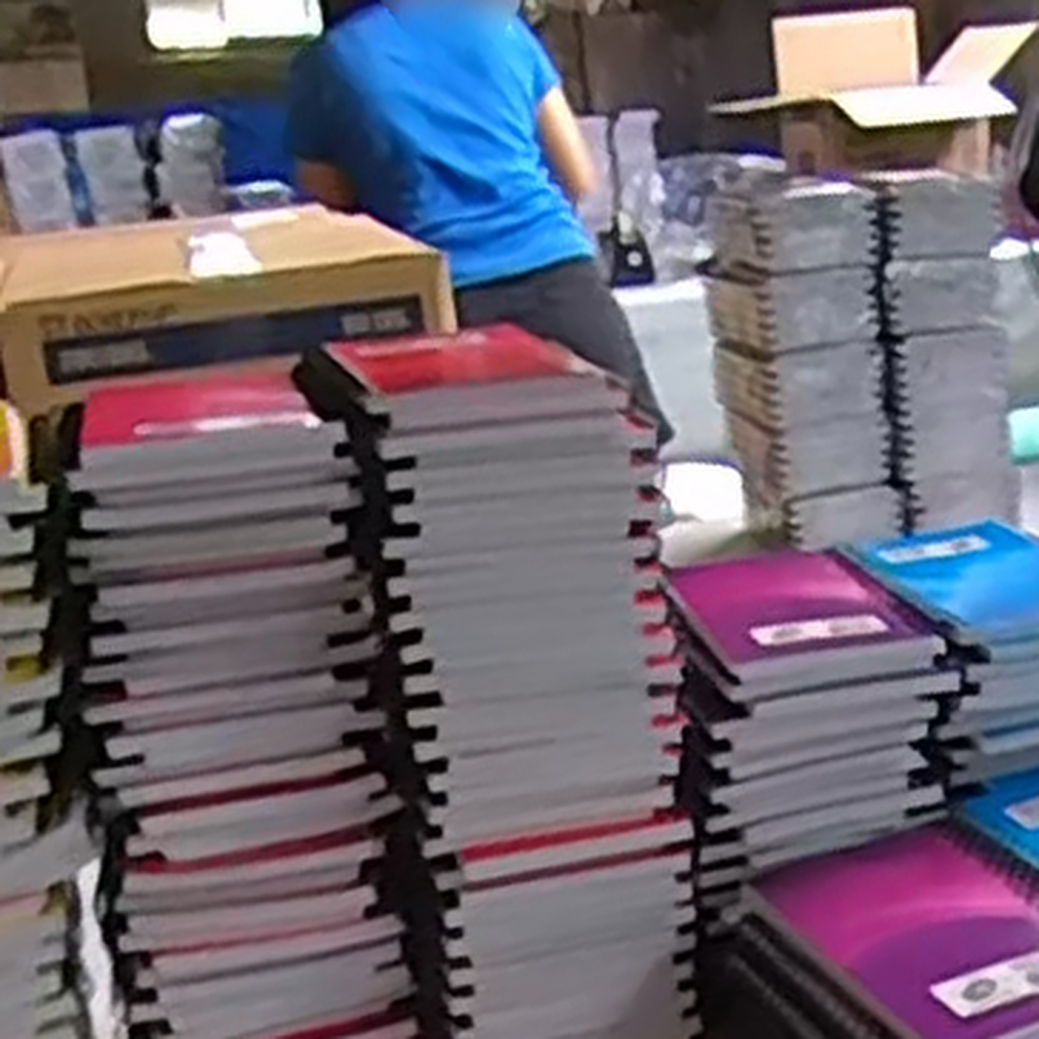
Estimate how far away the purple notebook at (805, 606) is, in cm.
67.6
